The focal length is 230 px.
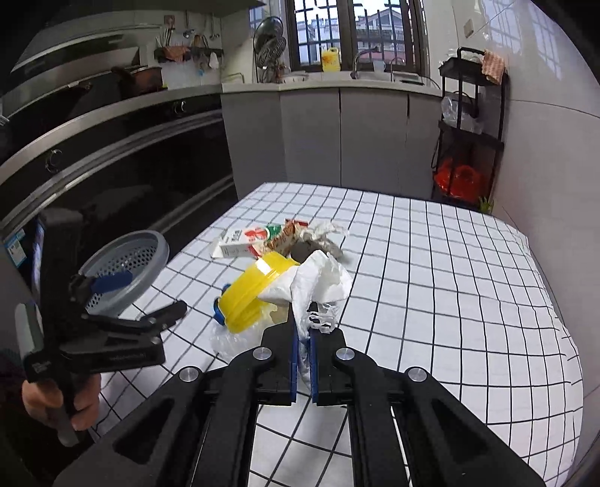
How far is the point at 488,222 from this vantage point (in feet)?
1.35

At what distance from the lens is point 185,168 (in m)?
0.70

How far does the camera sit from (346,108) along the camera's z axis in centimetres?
101.6

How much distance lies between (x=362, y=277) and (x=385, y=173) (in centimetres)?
103.5

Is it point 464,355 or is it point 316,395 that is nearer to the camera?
point 316,395

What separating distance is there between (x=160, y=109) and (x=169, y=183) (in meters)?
0.26

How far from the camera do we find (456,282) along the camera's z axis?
0.29 meters

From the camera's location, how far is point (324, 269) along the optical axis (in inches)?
4.82

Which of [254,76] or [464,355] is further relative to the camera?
[254,76]

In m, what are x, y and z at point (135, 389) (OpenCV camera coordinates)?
(-0.199, 0.160, 0.187)

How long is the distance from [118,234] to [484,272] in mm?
870

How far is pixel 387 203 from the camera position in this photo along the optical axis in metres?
0.50

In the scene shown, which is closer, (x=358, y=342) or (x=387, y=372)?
(x=387, y=372)

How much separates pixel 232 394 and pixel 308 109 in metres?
1.34

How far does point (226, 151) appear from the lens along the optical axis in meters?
0.86

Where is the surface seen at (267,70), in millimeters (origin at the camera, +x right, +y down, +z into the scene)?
(-243, -1345, 1256)

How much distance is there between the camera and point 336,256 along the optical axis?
1.139ft

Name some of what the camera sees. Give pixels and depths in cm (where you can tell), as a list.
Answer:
- white plastic bag (319, 281): 12.0 cm
- yellow lid (251, 296)
- checked table (431, 285): 29.5 cm
